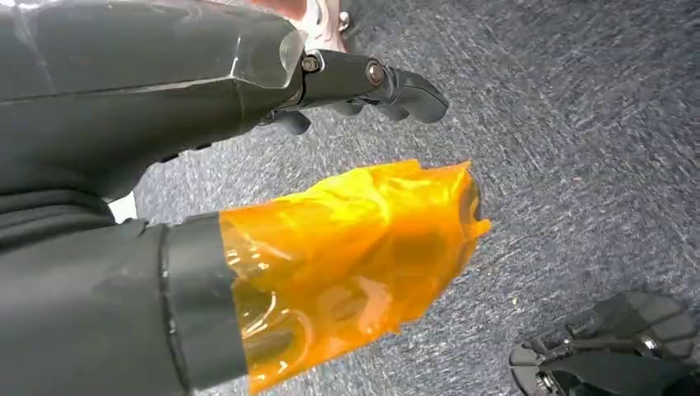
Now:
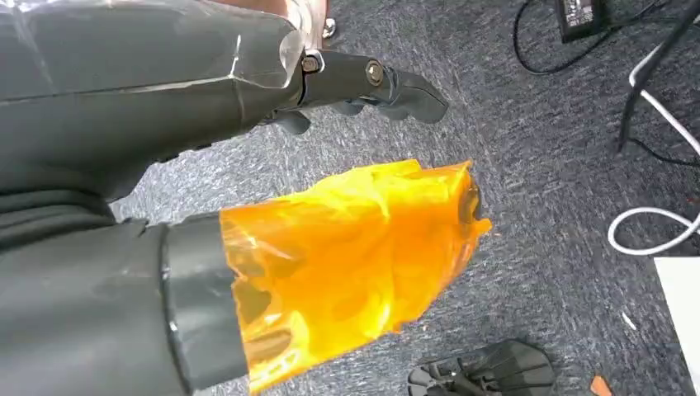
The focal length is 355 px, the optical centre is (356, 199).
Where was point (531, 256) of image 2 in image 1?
[625, 193]
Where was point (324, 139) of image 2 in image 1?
[360, 129]
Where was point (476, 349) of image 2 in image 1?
[584, 311]
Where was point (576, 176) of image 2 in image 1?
[658, 91]
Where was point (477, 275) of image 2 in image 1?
[564, 228]
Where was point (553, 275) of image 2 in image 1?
[659, 208]
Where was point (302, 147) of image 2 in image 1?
[338, 143]
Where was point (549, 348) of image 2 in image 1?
[678, 292]
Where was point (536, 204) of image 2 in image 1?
[617, 134]
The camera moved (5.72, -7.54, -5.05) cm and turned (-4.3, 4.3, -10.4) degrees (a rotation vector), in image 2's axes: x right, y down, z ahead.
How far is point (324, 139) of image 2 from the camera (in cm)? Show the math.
Same point in image 1: (360, 129)
Lens distortion: small
Without the rotation = (360, 129) rotated by (4.3, -4.3, 10.4) degrees = (349, 100)
Parallax in y = 100 − 139 = -39 px
Pixels from centre = 100 − 199 = -99 px
Depth = (focal length × move down − pixels from centre × move ahead) ÷ parallax = (355 × (-7.54) − (-99) × (-5.05)) ÷ (-39) = (-2676.7 − 499.95) ÷ (-39) = -3176.65 ÷ (-39) = 81.5 cm
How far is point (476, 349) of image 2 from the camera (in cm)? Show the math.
Same point in image 1: (584, 311)
Lens distortion: small
Without the rotation = (584, 311) rotated by (4.3, -4.3, 10.4) degrees = (524, 313)
Parallax in x = 524 − 476 = 48 px
Pixels from centre = 524 − 356 = 168 px
Depth = (focal length × move right − pixels from centre × move ahead) ÷ parallax = (355 × 5.72 − 168 × (-5.05)) ÷ 48 = (2030.6 − (-848.4)) ÷ 48 = 2879 ÷ 48 = 60.0 cm
